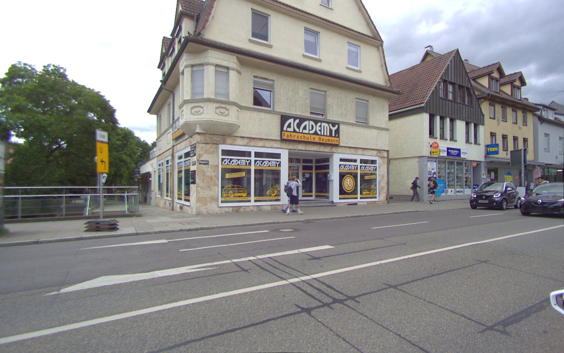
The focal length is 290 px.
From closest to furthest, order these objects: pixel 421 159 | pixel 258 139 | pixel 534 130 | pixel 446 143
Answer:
1. pixel 258 139
2. pixel 421 159
3. pixel 446 143
4. pixel 534 130

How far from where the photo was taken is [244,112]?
13.9 m

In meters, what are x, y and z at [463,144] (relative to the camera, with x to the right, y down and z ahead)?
(14.92, -2.69, 24.12)

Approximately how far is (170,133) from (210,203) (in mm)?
6274

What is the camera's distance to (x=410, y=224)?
9539 millimetres

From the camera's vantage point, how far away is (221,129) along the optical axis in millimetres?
13100

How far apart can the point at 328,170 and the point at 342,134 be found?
2250 millimetres

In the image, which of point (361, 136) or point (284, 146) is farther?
point (361, 136)

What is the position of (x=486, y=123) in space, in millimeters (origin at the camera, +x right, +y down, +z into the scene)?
(18497, -4822, 26435)

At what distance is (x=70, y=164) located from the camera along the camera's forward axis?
31215mm

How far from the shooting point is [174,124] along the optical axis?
51.5 feet

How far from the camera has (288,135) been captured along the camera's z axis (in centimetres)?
1501

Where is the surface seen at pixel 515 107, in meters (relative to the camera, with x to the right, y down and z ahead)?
(23.77, -7.03, 29.68)

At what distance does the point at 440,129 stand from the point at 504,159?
9295 mm

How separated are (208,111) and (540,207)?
1474 centimetres

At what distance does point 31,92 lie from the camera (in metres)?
28.0

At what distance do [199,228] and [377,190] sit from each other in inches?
507

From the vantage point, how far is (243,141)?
45.4 feet

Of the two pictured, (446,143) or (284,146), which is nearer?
(284,146)

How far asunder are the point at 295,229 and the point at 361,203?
924 centimetres

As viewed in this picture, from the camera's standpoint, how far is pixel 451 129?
23.6m

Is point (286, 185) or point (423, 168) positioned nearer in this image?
point (286, 185)

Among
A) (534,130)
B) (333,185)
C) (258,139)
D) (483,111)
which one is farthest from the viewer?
(534,130)
